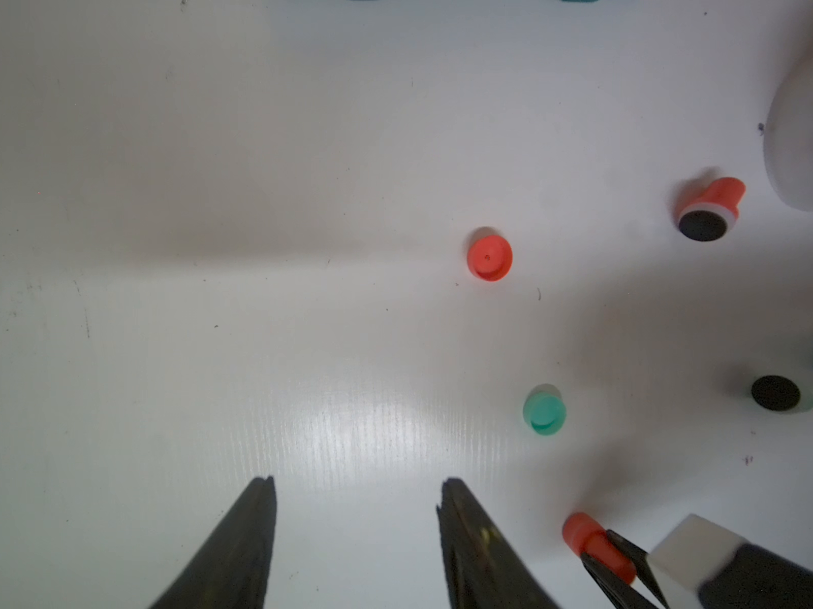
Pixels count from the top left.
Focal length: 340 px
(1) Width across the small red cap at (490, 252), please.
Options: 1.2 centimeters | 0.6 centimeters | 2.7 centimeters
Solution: 2.7 centimeters
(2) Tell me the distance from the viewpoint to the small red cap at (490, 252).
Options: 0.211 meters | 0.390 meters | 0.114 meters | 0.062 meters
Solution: 0.211 meters
